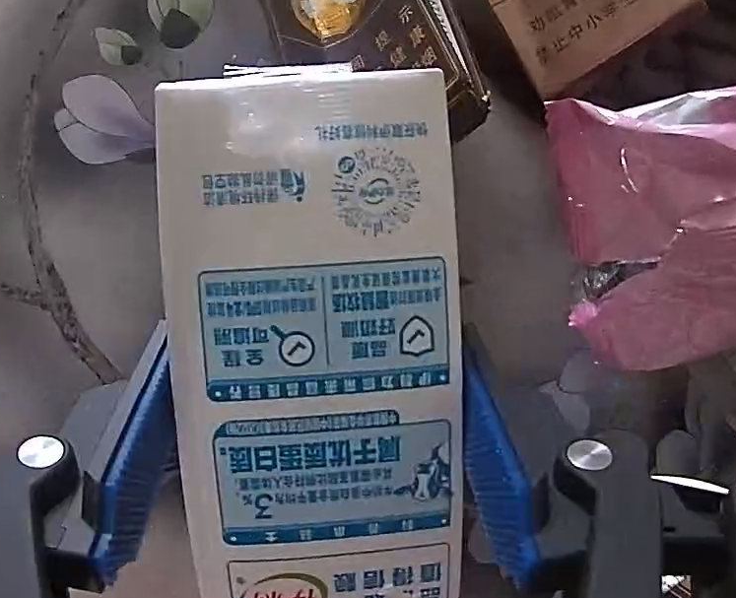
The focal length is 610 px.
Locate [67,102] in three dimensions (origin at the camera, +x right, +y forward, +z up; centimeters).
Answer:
(-8.5, 15.0, 5.3)

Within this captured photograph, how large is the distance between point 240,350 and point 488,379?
0.04 metres

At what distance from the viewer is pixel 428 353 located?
10.2cm

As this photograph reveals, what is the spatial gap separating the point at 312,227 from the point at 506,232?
82 millimetres

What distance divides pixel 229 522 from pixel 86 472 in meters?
0.03

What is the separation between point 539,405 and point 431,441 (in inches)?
0.78

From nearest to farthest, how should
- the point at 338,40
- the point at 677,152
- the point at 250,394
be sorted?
the point at 250,394 → the point at 677,152 → the point at 338,40

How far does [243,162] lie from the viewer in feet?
0.31

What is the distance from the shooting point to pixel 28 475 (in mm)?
72

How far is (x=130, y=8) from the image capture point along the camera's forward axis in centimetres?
15.6

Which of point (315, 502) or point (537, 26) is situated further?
point (537, 26)

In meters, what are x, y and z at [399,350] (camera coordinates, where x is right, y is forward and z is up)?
(0.005, 0.102, -0.009)

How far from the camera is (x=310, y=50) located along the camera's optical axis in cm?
14.8

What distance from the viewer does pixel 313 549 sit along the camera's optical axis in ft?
0.34

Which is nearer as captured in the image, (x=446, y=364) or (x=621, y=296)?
(x=446, y=364)

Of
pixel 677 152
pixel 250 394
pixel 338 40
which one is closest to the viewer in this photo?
pixel 250 394

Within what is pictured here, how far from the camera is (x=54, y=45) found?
0.494 ft

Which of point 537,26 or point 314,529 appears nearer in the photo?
point 314,529

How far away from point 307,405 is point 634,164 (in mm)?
89

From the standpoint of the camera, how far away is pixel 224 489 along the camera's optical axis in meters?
0.10

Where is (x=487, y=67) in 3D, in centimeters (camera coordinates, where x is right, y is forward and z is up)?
(3.7, 17.0, 6.8)

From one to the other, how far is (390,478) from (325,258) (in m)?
0.04

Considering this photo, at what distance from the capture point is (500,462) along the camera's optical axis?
0.09 metres
